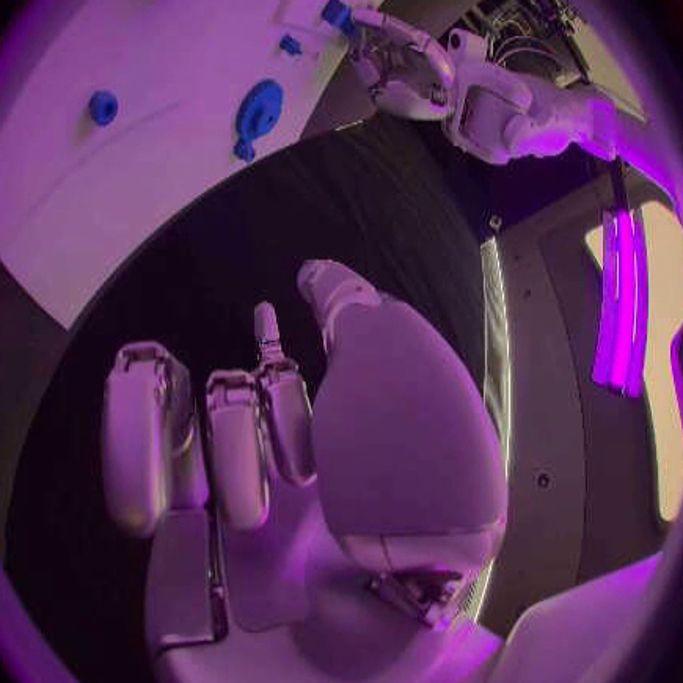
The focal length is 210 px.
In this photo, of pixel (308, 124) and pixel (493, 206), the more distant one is pixel (493, 206).
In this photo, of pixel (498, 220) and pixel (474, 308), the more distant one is pixel (498, 220).
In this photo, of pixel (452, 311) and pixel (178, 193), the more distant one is pixel (452, 311).
